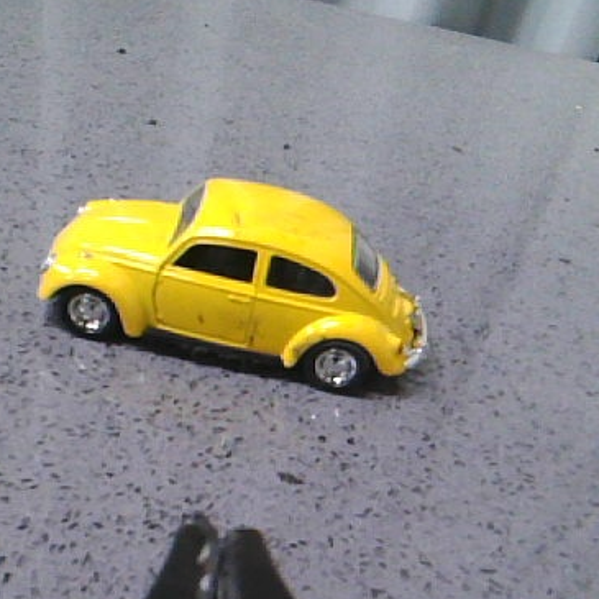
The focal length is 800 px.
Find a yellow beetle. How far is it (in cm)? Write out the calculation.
Pixel: (248, 266)
Opposite edges: (57, 234), (423, 314)
Size in pixels = √((423 - 57)² + (314 - 234)²) = 375 px
Real size ≈ 10.4 cm
Depth = focal length · real size / size in pixels = 800 · 10.4 / 375 = 22.2 cm
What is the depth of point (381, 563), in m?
0.176
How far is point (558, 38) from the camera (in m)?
0.580
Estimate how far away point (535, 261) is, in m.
0.305
